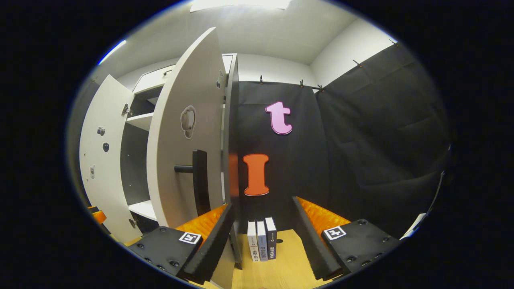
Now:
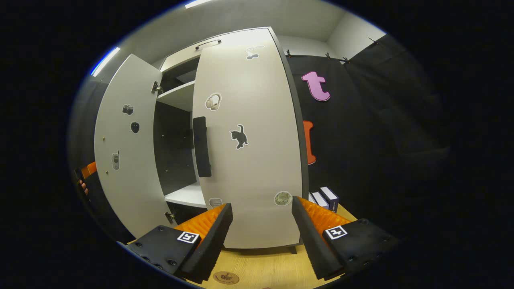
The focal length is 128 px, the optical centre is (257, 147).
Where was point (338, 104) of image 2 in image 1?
[299, 137]
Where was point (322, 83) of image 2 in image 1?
[286, 115]
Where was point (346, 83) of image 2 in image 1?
[314, 114]
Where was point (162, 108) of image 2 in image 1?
[129, 131]
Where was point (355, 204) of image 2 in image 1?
hidden
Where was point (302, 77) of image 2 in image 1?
[267, 108]
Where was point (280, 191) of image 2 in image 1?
hidden
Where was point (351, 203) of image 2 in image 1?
hidden
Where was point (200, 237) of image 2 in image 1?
on the gripper
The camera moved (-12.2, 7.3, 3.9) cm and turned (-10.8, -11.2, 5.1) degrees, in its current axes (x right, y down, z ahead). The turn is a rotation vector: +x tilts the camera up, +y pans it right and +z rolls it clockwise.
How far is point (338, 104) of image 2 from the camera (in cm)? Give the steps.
In image 1: (299, 137)
Lens distortion: too large to triangulate
Estimated depth ≈ 73.0 cm
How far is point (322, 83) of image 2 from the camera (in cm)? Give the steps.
In image 1: (286, 115)
Lens distortion: too large to triangulate
Estimated depth ≈ 73.9 cm
